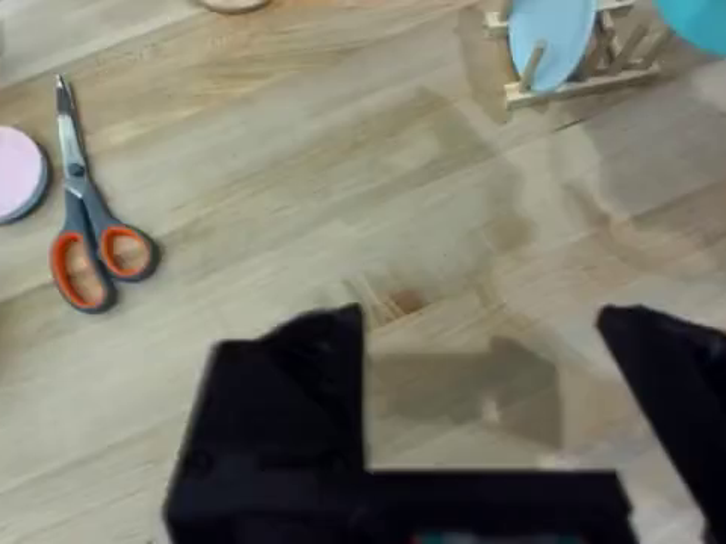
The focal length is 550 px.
### Estimate how far from the lens point 424,179 is.
[a] 44.9 cm
[b] 31.1 cm
a

### What distance is point 62,302 from the camera at?
[a] 68.5 cm
[b] 109.9 cm
[c] 42.7 cm
c

### Which one is more distant from the lens: point 47,55 or point 442,383?
[a] point 442,383
[b] point 47,55
b

### How far are point 478,144 and the scissors at 82,204 from each other?
[a] 23.0 cm
[b] 32.3 cm
b

